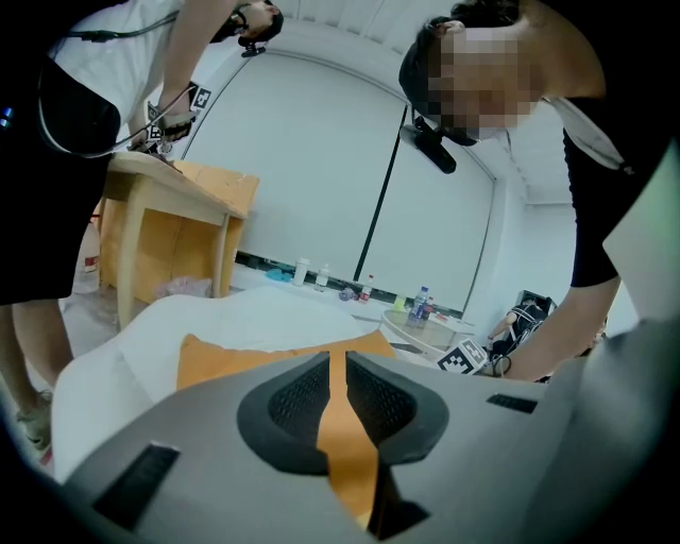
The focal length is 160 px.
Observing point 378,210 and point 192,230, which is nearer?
point 192,230

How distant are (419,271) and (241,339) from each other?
158.4cm

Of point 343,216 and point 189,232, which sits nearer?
point 189,232

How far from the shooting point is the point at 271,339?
0.352 m

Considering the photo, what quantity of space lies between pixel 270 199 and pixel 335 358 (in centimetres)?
117.6

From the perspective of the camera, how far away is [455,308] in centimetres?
178.2

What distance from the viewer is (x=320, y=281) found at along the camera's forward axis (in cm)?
116.5

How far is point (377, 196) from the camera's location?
1.274 meters

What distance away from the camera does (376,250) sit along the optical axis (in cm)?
135.4

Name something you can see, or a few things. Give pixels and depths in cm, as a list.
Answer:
- pillow [234, 357]: 24.5 cm

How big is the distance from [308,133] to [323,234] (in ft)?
2.806

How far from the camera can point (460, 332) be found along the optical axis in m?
1.446

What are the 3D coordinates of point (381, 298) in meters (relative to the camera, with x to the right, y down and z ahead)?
(0.429, 0.218, 1.505)

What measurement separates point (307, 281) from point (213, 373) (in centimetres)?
112.7

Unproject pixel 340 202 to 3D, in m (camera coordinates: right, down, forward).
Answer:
(0.026, -0.581, 1.214)

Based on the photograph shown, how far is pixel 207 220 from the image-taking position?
23.03 inches

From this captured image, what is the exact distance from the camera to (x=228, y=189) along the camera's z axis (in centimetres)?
79.8

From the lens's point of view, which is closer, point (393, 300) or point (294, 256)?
point (294, 256)
